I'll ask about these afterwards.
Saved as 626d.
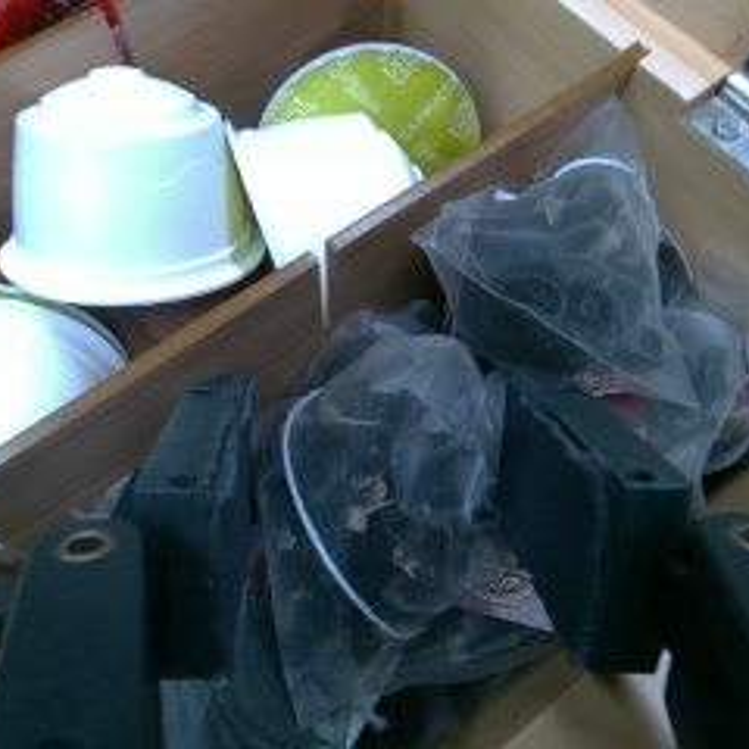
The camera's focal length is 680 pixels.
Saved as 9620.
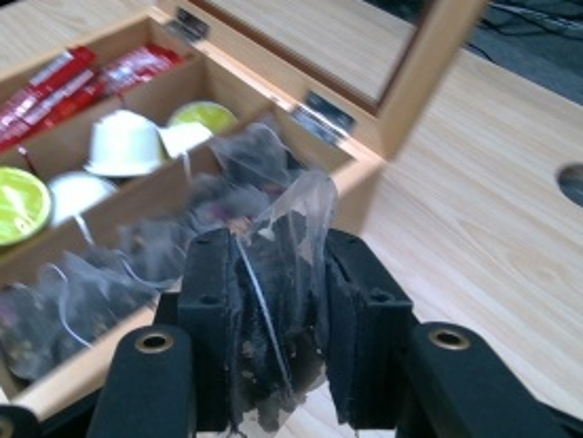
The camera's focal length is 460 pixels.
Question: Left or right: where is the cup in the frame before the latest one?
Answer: left

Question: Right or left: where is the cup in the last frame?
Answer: left

